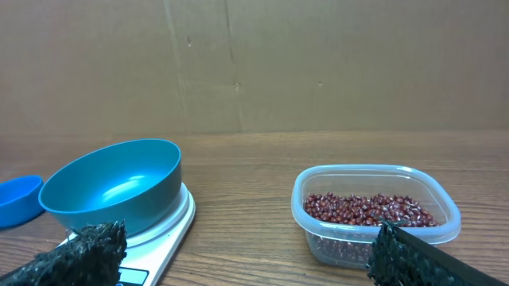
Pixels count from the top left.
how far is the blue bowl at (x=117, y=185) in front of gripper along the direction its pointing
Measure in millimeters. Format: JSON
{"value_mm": 257}
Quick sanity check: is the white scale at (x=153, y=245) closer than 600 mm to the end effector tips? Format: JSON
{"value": true}
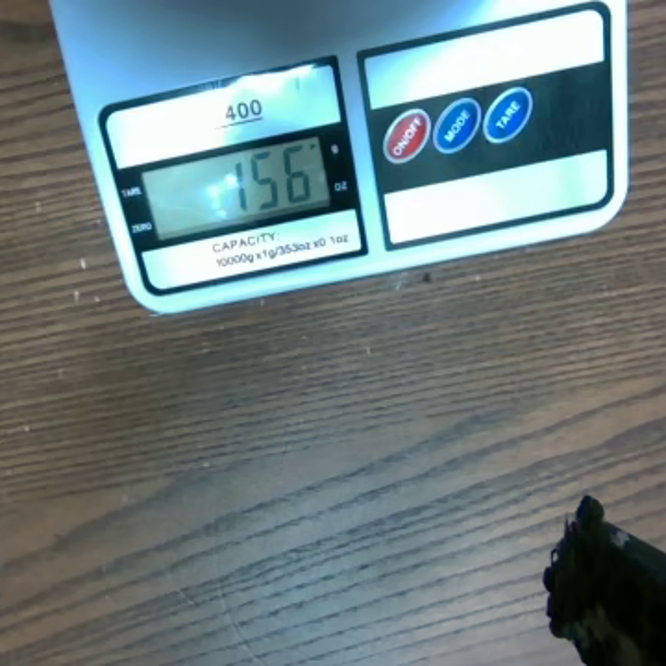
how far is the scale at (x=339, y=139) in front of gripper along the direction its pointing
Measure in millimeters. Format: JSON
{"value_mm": 106}
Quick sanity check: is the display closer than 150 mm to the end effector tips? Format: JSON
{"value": true}
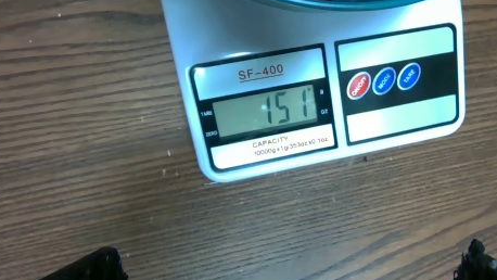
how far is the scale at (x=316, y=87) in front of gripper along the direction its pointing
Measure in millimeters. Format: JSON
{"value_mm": 108}
